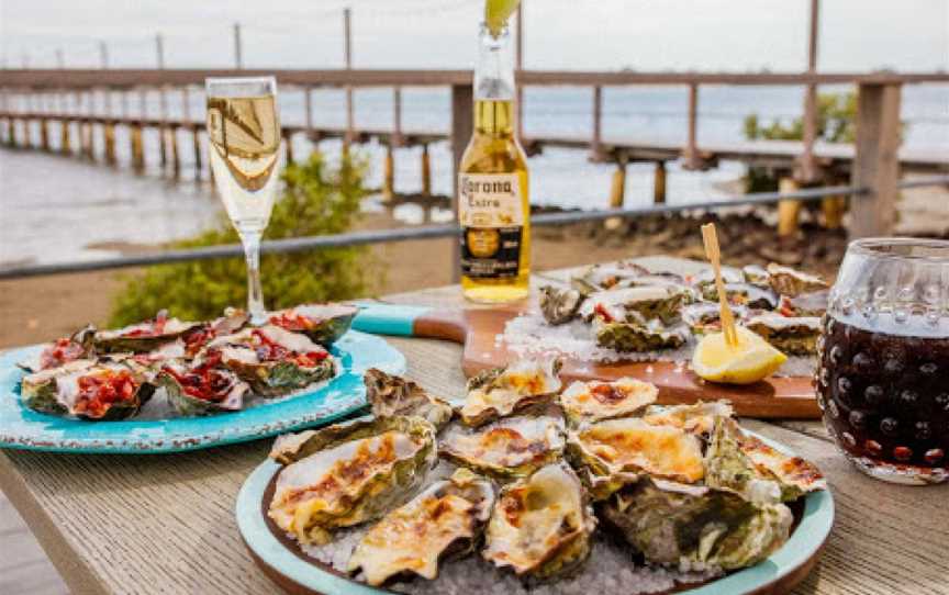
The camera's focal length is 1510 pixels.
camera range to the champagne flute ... 1124 mm
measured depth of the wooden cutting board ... 976 mm
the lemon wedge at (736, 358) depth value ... 939 mm
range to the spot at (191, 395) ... 884 mm
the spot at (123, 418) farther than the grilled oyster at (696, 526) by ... 189 mm
